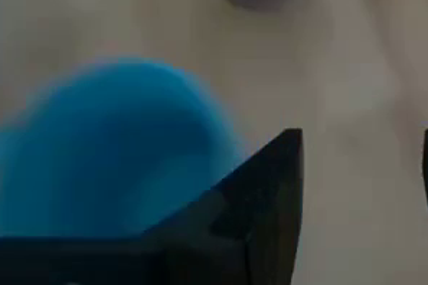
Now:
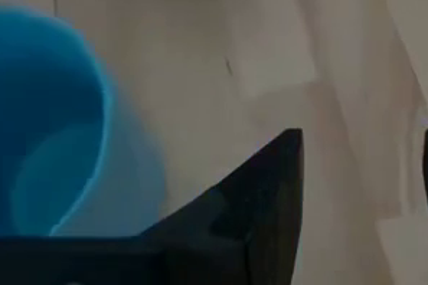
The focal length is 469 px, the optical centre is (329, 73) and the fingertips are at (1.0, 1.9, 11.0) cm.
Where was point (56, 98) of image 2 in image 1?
[172, 132]
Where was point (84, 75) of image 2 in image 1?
[198, 111]
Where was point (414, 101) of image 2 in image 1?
out of view
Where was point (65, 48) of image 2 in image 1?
[181, 90]
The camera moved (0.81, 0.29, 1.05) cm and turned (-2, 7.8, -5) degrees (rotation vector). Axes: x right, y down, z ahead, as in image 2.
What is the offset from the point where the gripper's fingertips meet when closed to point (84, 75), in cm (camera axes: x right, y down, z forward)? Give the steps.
Same point in image 1: (198, 111)
Lens distortion: too large to triangulate
Depth ≈ 18.7 cm
Right of the camera = (x − centre x) × depth ÷ focal length = (84 − 329) × 18.7 ÷ 469 = -9.8 cm
Down from the camera = (y − centre y) × depth ÷ focal length = (75 − 73) × 18.7 ÷ 469 = 0.1 cm
From the fingertips = (right, down, depth) − fingertips = (-9.8, 0.1, 18.7) − (1.0, 1.9, 11.0) = (-10.8, -1.8, 7.7) cm
Is that point where the fingertips would close? no
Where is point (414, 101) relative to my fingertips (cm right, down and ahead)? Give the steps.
Same point in image 1: out of view, so can't triangulate
Depth ≈ 25.6 cm
Right of the camera = (x − centre x) × depth ÷ focal length = (414 − 329) × 25.6 ÷ 469 = 4.6 cm
Down from the camera = (y − centre y) × depth ÷ focal length = (101 − 73) × 25.6 ÷ 469 = 1.5 cm
From the fingertips = (right, down, depth) − fingertips = (4.6, 1.5, 25.6) − (1.0, 1.9, 11.0) = (3.6, -0.4, 14.6) cm
Is that point where the fingertips would close? no
